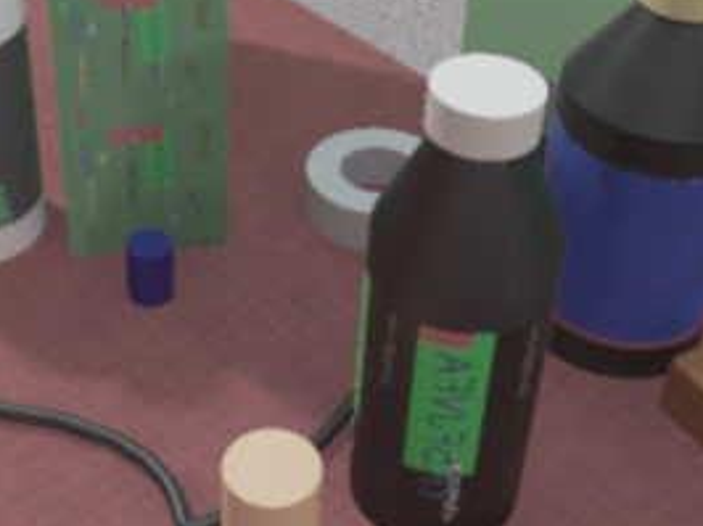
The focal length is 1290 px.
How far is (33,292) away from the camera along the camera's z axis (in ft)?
1.58

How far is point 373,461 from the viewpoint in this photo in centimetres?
39.3

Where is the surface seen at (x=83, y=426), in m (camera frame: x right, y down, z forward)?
(-0.088, 0.054, 0.425)

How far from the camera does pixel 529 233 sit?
0.34 m

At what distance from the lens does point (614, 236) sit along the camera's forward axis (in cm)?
42.8

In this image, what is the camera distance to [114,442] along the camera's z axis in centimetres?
42.2

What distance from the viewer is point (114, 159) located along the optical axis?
472 millimetres

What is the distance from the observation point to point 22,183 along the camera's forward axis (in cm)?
48.3

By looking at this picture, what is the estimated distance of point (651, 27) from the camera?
15.78 inches

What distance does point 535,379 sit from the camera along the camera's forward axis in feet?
1.23
